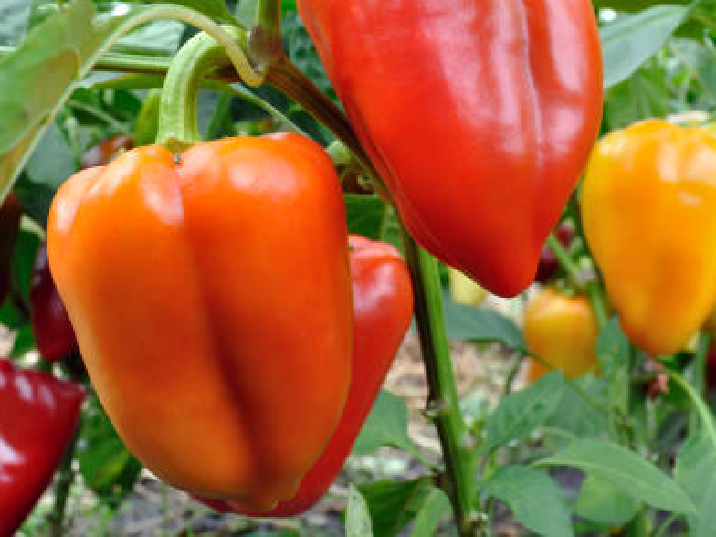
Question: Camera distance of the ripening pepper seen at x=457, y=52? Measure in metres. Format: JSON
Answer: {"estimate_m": 0.388}

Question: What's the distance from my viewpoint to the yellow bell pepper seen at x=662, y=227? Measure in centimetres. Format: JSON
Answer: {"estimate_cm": 59.1}

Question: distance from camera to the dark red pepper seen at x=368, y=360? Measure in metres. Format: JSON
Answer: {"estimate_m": 0.473}

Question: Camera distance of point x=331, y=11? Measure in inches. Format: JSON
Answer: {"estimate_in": 15.9}

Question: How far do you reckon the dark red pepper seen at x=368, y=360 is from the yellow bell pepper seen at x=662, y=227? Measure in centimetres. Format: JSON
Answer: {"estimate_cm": 16.5}

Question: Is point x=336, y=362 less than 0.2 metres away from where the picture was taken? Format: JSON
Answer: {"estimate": false}

